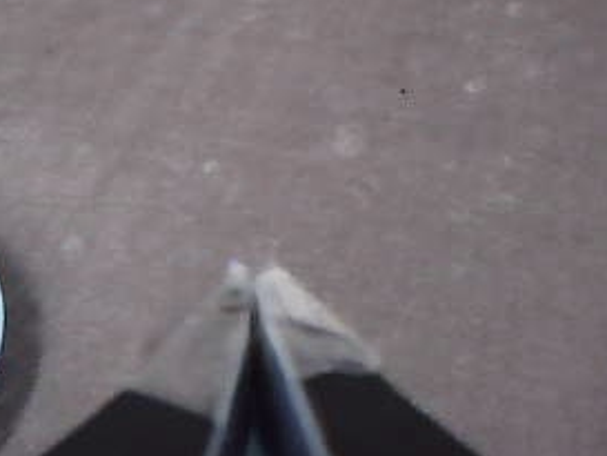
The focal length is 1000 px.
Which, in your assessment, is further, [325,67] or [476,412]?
[325,67]

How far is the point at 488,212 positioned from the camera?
0.51m

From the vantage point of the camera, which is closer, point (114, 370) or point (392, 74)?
point (114, 370)

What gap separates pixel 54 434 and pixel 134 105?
8.54 inches

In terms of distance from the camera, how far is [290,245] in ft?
1.64

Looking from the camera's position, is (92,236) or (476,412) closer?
(476,412)

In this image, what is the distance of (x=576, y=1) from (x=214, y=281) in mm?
313

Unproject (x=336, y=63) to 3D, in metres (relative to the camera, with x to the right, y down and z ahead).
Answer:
(0.020, -0.099, 0.600)

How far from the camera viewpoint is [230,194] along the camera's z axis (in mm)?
525

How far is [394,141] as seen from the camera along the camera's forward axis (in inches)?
21.62

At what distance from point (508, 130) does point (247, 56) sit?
16.5 centimetres

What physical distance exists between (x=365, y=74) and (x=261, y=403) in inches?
19.23

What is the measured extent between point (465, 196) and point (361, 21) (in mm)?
166

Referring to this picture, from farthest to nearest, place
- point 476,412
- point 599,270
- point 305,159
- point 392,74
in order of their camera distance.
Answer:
point 392,74, point 305,159, point 599,270, point 476,412

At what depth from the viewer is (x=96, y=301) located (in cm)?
47.9

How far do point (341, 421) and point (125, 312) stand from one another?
39.1cm

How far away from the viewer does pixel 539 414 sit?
0.43 metres

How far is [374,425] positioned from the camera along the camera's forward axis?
0.09m

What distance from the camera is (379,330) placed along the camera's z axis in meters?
0.46

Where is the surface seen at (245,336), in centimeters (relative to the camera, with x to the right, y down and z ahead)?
(-0.6, 1.2, 11.3)

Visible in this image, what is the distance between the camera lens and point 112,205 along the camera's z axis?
523mm

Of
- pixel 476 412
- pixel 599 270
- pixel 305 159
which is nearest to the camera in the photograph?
pixel 476 412

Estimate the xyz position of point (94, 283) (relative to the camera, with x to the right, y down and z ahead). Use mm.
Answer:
(-101, 27, 487)
